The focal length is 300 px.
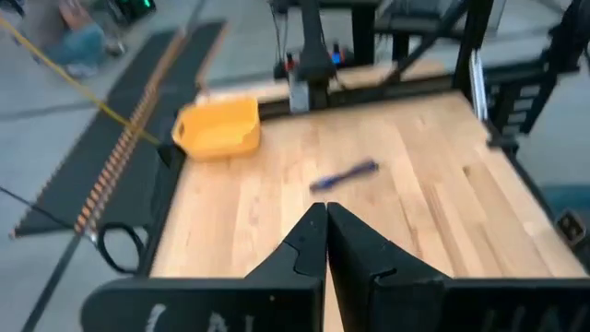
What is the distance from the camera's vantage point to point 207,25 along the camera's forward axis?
362.1cm

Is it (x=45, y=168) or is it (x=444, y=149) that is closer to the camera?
(x=444, y=149)

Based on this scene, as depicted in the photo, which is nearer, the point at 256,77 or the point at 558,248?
the point at 558,248

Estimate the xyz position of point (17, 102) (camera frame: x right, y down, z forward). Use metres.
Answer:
(-2.926, -0.689, 3.085)

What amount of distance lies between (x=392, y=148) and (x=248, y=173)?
1.095 ft

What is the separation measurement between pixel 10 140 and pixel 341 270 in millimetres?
3595

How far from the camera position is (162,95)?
2.682 metres

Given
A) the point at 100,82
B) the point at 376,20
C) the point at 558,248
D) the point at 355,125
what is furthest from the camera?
the point at 100,82

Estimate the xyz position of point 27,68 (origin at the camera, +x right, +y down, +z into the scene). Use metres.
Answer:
(-3.331, -1.234, 3.644)

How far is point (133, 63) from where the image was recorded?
3274 mm

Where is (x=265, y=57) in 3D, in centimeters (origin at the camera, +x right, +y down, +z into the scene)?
(-29.9, -105.7, 283.5)

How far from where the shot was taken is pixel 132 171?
6.740 ft

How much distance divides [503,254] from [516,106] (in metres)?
0.500

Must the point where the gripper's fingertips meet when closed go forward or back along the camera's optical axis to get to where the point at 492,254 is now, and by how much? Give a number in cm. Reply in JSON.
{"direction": "forward", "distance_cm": 37.1}

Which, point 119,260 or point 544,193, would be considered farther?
point 119,260

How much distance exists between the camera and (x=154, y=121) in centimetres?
242.8

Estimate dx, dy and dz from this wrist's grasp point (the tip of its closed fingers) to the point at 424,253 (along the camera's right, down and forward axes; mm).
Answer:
(204, 123, 392)

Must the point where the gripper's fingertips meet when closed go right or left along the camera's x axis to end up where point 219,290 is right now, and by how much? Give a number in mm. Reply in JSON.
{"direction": "left", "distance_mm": 19}

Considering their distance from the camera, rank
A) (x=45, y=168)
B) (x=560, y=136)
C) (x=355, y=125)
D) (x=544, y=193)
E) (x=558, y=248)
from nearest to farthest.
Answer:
(x=558, y=248), (x=544, y=193), (x=355, y=125), (x=560, y=136), (x=45, y=168)

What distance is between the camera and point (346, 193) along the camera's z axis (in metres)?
0.614

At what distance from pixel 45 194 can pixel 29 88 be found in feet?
6.608

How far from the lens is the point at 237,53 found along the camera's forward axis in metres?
3.005

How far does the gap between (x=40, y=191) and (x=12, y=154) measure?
28.61 inches

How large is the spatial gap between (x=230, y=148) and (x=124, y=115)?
231.2 cm

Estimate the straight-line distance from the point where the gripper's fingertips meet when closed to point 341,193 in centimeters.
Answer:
51.3

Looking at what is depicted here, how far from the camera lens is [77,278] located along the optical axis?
156.9 centimetres

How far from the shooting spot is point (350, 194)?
61.0 cm
